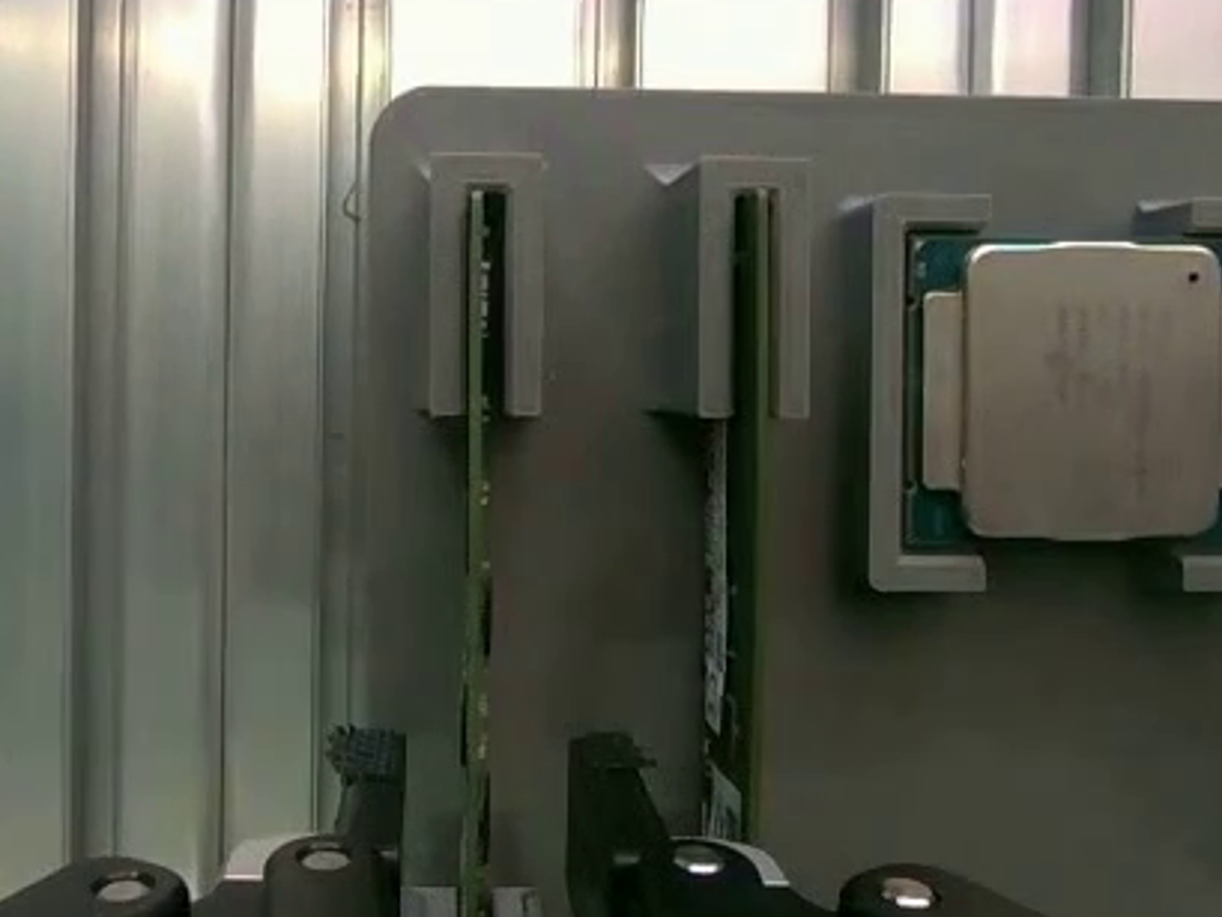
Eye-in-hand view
How much is the width of the square silver processor (mm)? Leave out the unit.
38
what is distance of the square silver processor to the camera
(Unit: mm) Leave out the unit.
168
